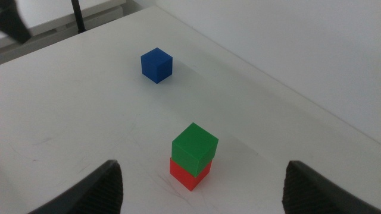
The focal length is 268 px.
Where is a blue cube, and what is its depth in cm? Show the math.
Pixel: (156, 64)
Endpoints: (149, 51), (164, 78)
Size in the image = √((164 − 149)² + (78 − 51)²) = 31 px
True size ≈ 6.9 cm
Depth = focal length × true size / size in the image = 268 × 6.9 / 31 = 59.7 cm
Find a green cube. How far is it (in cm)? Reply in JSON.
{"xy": [195, 145], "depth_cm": 38.1}
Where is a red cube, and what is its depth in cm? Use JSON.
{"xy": [187, 175], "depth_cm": 41.7}
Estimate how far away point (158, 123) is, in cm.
53.6
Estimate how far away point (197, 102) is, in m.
0.58
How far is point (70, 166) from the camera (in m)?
0.46
